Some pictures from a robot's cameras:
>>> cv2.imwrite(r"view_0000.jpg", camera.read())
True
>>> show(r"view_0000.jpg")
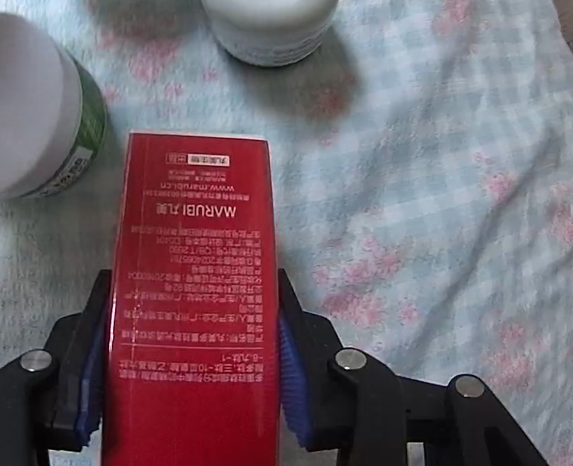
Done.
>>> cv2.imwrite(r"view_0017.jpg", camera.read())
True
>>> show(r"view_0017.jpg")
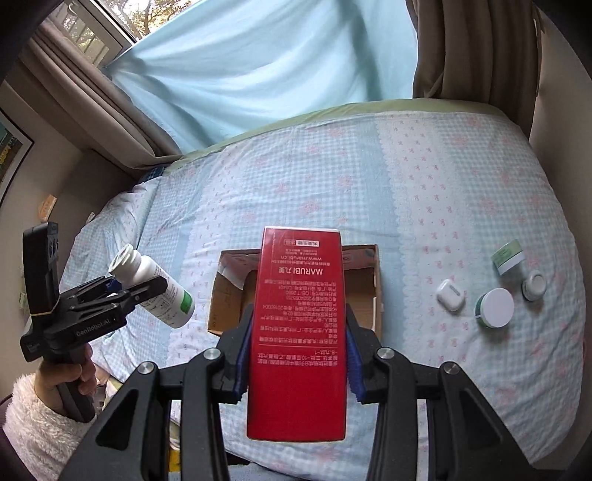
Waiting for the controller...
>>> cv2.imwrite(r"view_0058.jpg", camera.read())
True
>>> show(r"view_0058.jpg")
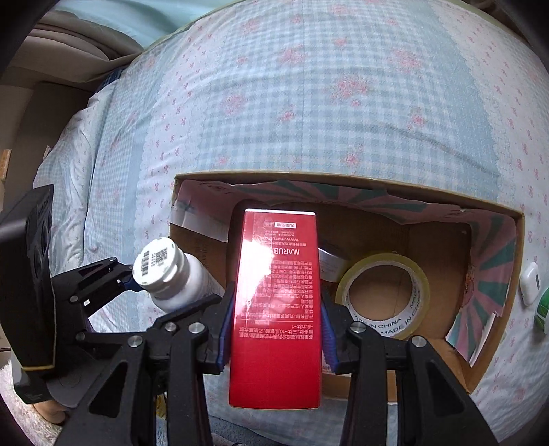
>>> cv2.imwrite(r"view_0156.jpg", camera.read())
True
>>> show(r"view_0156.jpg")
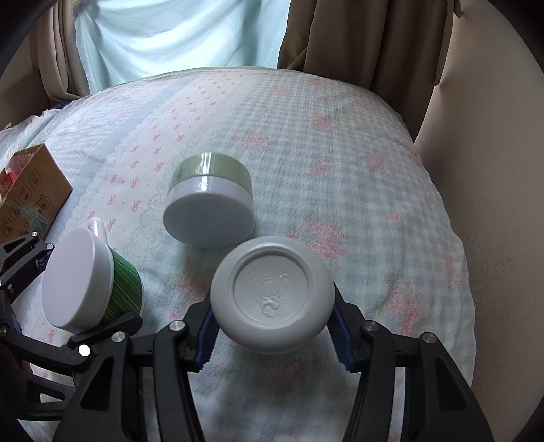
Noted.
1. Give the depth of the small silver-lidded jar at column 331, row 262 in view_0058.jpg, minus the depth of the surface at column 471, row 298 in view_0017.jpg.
-147 mm
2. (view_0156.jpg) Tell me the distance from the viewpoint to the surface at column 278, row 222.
184 mm
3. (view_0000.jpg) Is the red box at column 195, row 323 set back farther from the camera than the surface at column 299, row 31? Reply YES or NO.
NO
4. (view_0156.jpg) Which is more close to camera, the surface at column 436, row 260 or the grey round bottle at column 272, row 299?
the grey round bottle at column 272, row 299
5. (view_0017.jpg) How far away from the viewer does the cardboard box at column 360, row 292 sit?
420 mm
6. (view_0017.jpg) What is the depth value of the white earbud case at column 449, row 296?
337 mm
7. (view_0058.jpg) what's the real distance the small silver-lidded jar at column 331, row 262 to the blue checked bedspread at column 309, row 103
195 mm
